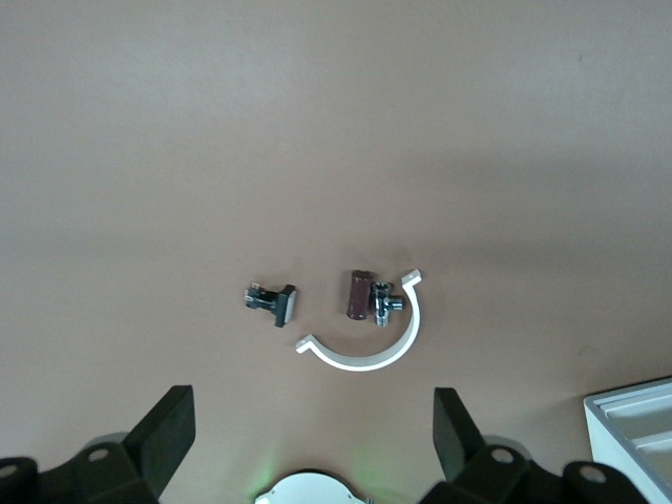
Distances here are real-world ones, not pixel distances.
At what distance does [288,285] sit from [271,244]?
61mm

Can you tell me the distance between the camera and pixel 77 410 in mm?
632

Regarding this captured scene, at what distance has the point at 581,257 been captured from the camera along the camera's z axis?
0.529 m

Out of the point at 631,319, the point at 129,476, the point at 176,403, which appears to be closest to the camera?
the point at 129,476

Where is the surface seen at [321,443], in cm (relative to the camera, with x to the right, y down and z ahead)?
(-2.8, 29.6, 64.1)

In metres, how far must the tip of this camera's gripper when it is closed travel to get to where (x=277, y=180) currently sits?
0.383

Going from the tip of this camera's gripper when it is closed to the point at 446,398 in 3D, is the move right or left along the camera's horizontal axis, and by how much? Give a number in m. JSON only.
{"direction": "right", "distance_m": 0.047}

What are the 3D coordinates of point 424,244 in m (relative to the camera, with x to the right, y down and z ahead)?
(0.111, -0.016, 0.528)

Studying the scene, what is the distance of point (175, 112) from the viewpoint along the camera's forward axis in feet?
1.586

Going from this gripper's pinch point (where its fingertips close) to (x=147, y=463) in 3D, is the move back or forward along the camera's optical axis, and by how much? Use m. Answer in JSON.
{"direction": "back", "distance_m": 0.046}

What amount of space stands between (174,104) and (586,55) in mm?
475

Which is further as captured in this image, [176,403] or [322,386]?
[322,386]

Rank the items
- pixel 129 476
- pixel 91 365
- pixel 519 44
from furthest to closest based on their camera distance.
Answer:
pixel 91 365 → pixel 519 44 → pixel 129 476

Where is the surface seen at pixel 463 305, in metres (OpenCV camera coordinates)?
(0.170, 0.066, 0.555)

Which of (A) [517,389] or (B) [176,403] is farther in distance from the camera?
(A) [517,389]

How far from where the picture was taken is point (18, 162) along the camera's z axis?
508 millimetres

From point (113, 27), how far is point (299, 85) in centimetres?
21.8

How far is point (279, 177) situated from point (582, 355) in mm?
489

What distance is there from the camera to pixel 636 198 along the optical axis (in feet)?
1.648

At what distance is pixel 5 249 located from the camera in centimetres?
54.7

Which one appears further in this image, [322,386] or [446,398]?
[322,386]

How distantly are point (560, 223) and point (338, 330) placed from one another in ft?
1.060

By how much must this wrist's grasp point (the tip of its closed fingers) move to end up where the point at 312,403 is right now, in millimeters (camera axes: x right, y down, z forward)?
(-31, 161, 452)

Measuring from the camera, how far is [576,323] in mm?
561

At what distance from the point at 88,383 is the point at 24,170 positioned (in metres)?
0.321

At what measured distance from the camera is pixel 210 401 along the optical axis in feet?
2.035

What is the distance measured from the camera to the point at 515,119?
0.475 meters
